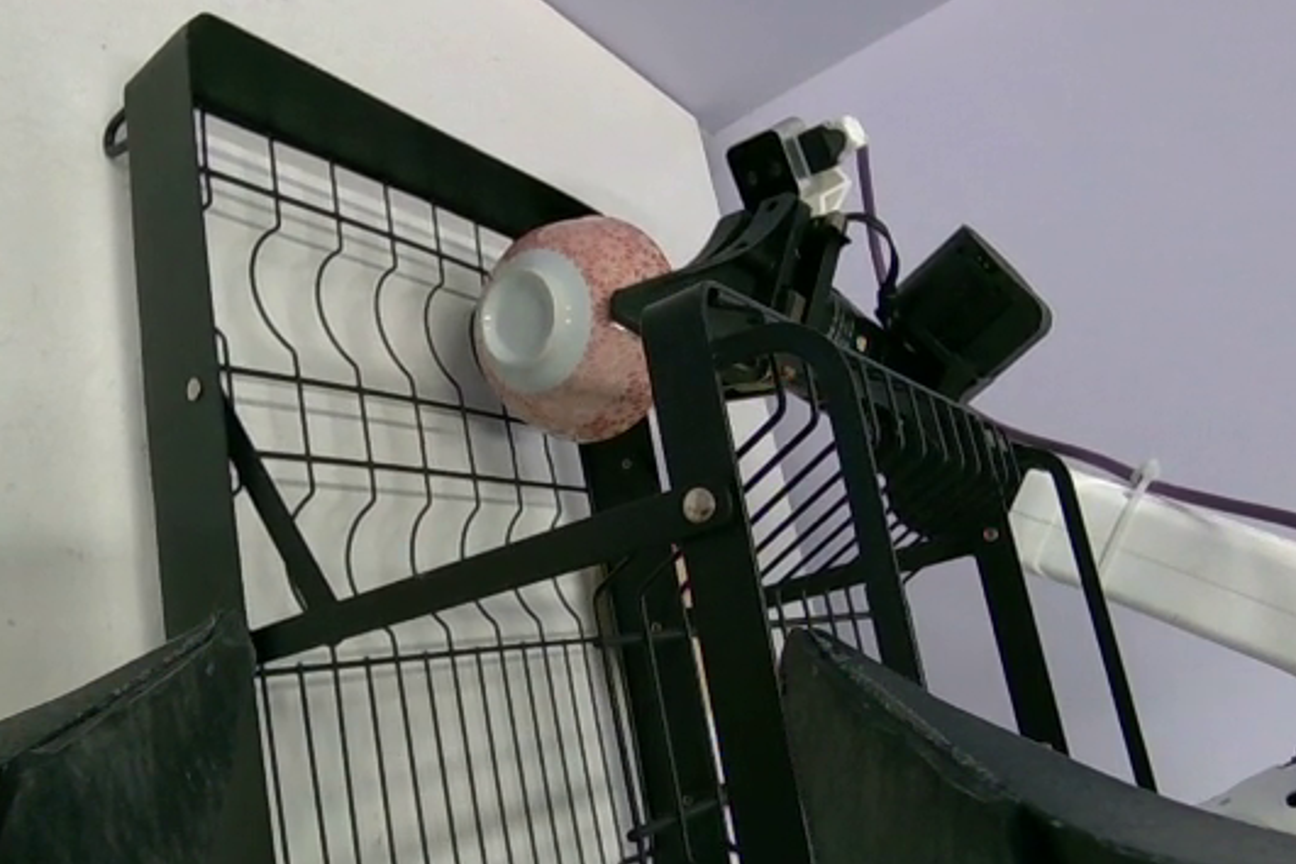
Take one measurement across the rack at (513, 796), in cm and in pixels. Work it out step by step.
Physical span ≈ 35.6 cm
Edge pixels: (158, 563), (1013, 555)
Apparent span = √((1013 - 158)² + (563 - 555)²) = 855 px
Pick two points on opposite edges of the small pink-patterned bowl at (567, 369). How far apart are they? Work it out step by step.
Physical span ≈ 11.2 cm
Edge pixels: (554, 432), (580, 219)
Apparent span = √((580 - 554)² + (432 - 219)²) = 215 px
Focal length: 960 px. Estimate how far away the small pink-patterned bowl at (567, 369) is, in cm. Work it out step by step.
Depth = focal length · physical span / apparent span = 960 · 11.2 / 215 = 50.0 cm
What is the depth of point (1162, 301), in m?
0.76
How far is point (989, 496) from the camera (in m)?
0.42
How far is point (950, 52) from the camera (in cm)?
86.0
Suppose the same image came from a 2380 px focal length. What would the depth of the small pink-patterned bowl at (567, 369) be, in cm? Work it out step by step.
Depth = focal length · physical span / apparent span = 2380 · 11.2 / 215 = 124.0 cm
